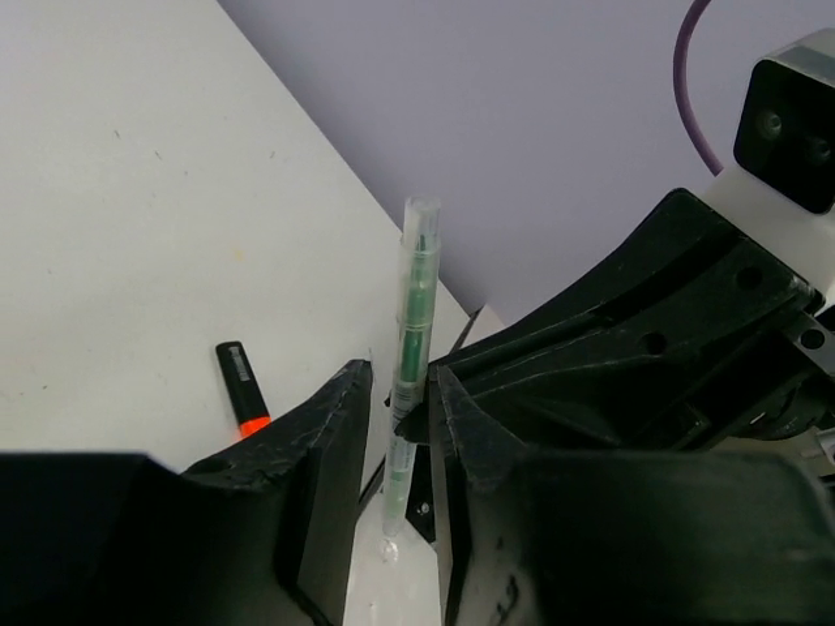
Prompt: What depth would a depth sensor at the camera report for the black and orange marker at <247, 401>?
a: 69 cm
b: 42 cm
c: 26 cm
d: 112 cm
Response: b

